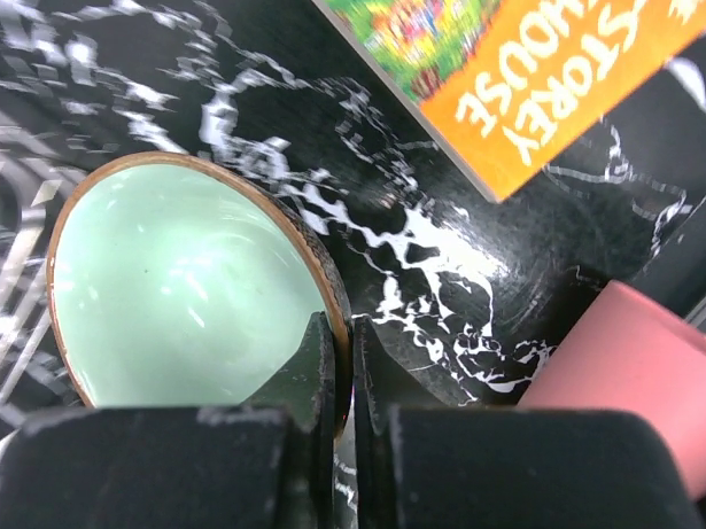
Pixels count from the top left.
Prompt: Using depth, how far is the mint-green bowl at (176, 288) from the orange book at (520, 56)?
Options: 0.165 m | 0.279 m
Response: 0.165 m

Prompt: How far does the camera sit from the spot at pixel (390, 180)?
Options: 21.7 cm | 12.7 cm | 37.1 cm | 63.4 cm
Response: 21.7 cm

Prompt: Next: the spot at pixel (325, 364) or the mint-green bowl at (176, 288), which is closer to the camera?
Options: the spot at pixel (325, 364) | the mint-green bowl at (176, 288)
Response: the spot at pixel (325, 364)

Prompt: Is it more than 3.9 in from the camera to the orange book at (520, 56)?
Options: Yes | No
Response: Yes

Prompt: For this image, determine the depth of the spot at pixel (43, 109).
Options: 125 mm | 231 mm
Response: 231 mm

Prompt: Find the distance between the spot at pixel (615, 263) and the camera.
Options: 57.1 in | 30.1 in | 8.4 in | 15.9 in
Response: 8.4 in

